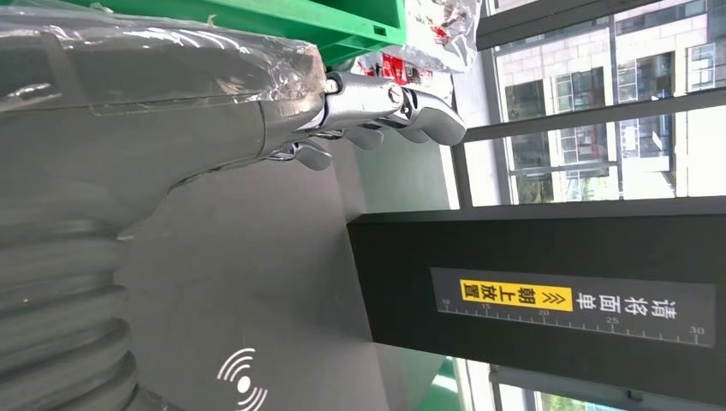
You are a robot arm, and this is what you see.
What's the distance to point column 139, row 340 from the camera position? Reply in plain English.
The camera sees point column 139, row 340 at a depth of 21.4 centimeters.
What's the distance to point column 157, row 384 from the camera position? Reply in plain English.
The camera sees point column 157, row 384 at a depth of 22.1 centimeters.
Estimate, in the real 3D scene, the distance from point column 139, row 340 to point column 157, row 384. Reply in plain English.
The distance separating point column 139, row 340 and point column 157, row 384 is roughly 3.1 centimeters.
